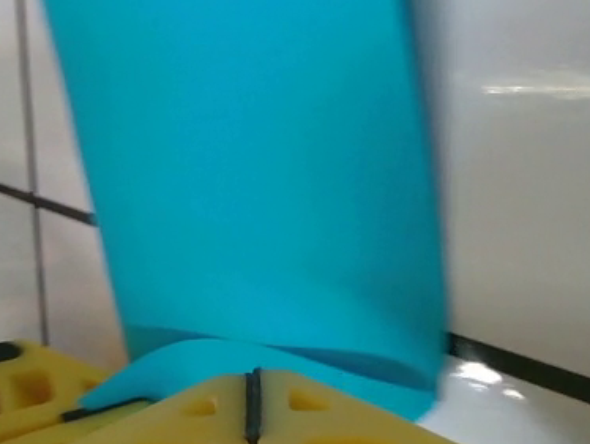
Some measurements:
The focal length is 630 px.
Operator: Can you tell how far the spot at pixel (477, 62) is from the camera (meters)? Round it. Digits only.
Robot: 0.09
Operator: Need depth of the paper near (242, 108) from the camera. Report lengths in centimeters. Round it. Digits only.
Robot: 12
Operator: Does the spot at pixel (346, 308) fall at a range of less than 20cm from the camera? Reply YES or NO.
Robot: YES.
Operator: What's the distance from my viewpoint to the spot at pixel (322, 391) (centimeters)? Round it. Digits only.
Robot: 8
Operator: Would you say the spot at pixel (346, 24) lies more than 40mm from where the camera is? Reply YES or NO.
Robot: YES.
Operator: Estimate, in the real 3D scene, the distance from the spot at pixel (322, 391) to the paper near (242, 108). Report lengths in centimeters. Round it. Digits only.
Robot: 6
